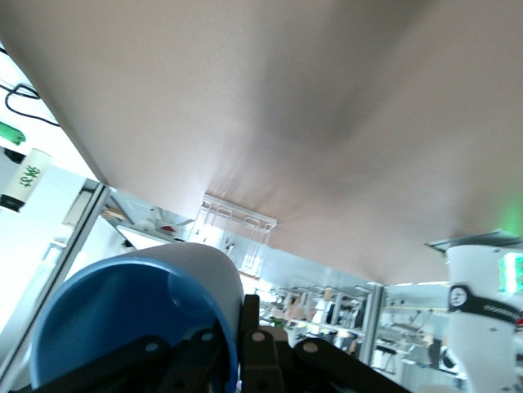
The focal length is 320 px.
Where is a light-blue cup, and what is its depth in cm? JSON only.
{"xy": [167, 291], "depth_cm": 20.4}
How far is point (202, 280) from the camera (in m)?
0.13
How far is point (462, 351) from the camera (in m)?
0.63
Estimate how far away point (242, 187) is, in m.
0.79
